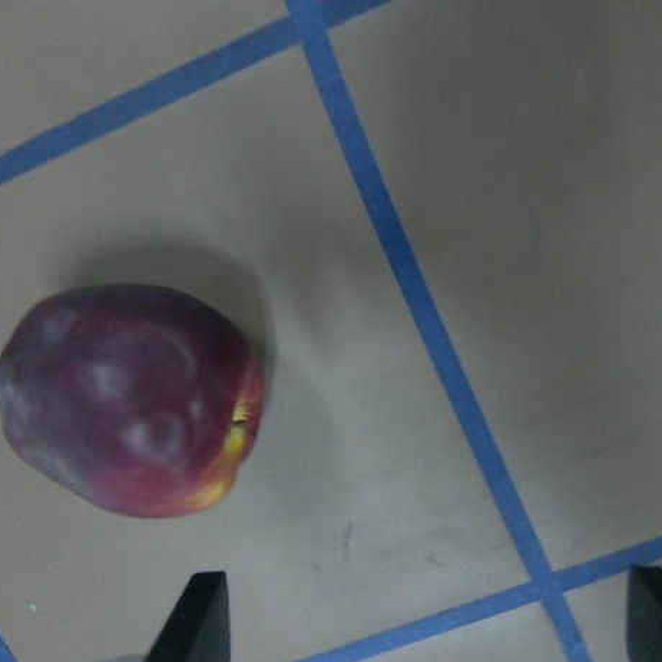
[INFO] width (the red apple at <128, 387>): 9.2 cm.
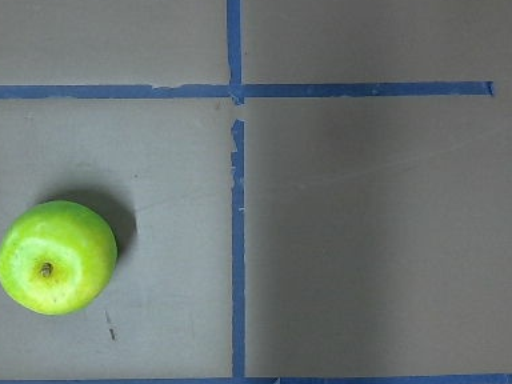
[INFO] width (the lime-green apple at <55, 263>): 7.7 cm.
